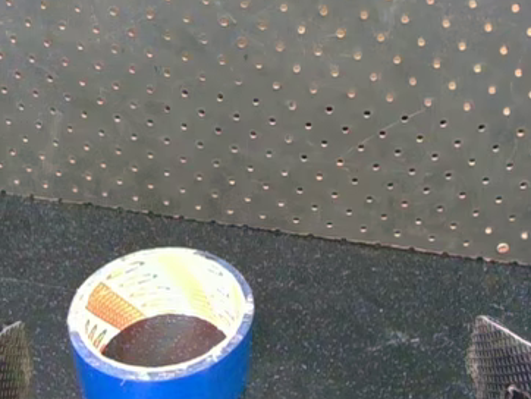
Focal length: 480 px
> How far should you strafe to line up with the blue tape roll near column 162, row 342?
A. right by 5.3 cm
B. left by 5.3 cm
B.
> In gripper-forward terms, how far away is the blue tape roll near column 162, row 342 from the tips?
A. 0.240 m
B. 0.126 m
B.
